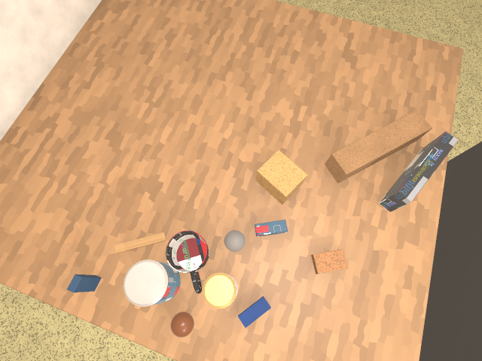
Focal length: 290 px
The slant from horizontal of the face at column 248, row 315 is 1 deg.
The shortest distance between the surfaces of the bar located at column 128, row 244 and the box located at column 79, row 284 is 5.3 cm.
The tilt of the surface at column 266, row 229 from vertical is 90 deg.
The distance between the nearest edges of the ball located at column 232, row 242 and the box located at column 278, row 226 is 2.5 cm.
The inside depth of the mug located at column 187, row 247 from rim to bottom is 6.7 cm.
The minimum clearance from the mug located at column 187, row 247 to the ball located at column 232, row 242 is 3.3 cm.
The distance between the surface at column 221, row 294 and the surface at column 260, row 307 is 13.8 cm.
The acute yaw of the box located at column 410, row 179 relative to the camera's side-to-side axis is 47 deg.
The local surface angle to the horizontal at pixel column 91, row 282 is 90 deg.
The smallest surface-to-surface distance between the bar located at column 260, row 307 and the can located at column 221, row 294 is 2.9 cm.
